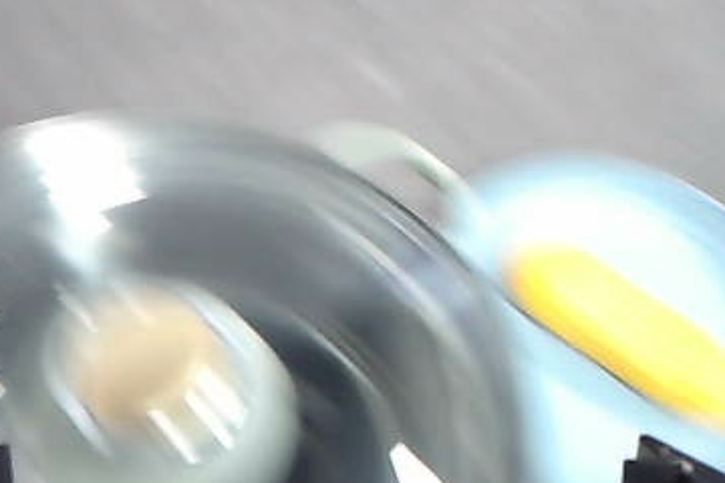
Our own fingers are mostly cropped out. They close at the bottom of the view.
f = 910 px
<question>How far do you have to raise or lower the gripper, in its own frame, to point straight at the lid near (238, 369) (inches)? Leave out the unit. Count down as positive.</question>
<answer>1.4</answer>
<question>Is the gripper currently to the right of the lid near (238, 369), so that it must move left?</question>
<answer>Yes</answer>
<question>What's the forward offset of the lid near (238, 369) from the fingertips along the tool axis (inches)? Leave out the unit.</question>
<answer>4.1</answer>
